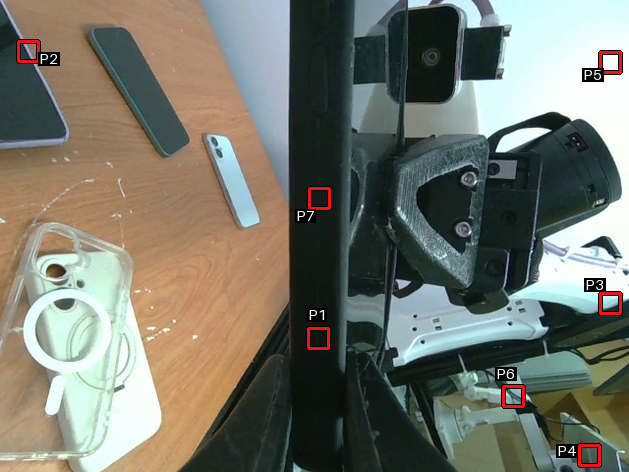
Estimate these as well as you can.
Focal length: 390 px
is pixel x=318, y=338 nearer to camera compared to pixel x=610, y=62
Yep
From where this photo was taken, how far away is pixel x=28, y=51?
30.8 cm
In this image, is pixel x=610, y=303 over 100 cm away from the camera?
Nope
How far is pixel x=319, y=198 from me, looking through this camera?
7.5 cm
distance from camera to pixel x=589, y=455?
70.2 cm
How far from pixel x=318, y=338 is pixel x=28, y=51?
36.6 cm
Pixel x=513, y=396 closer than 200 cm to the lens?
Yep
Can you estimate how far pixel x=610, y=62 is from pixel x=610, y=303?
46.0 cm
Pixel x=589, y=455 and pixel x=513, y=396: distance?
14.7 cm
